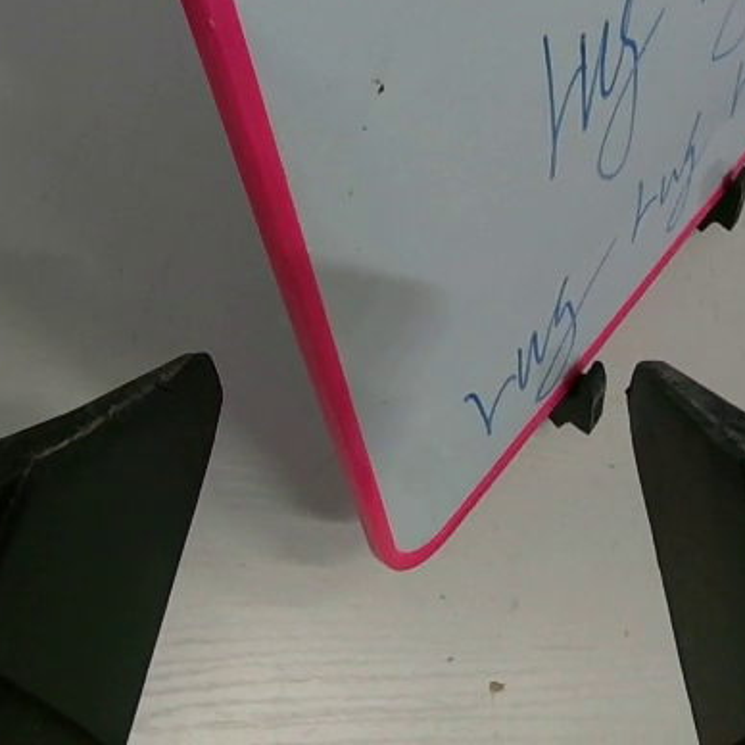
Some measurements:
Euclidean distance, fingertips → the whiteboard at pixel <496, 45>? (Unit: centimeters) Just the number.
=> 7.7
